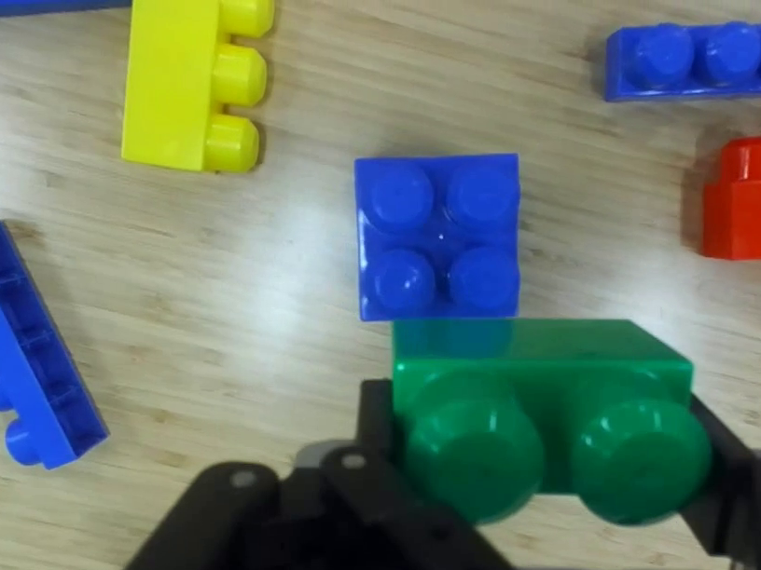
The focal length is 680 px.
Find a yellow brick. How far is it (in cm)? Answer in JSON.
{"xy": [195, 73], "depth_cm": 30.9}
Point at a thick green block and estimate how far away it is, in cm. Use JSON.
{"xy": [543, 401], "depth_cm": 14.3}
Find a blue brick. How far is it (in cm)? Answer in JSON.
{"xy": [738, 59], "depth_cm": 30.7}
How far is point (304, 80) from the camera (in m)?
0.342
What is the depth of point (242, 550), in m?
0.103
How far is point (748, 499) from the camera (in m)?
0.121
